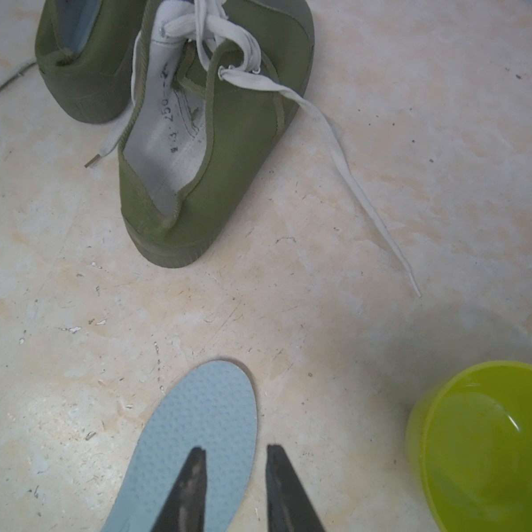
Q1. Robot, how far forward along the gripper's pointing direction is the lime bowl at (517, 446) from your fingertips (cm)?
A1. 7.5

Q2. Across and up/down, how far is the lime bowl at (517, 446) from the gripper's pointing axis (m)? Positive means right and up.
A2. 0.191, -0.099

